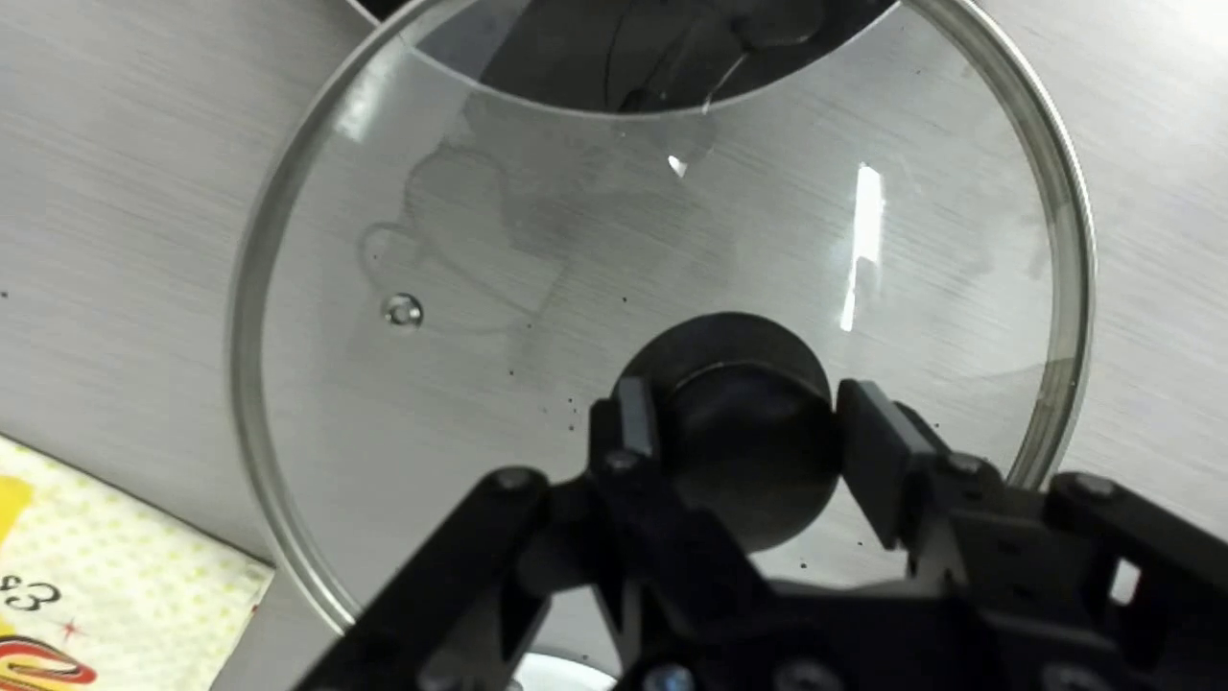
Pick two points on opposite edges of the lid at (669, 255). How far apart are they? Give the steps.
True span ≈ 24.5 cm
Opposite edges: (229, 346), (1077, 171)
Span in pixels = √((1077 − 229)² + (346 − 171)²) = 866 px
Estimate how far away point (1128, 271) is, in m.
0.38
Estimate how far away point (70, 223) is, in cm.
36.4
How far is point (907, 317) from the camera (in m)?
0.39
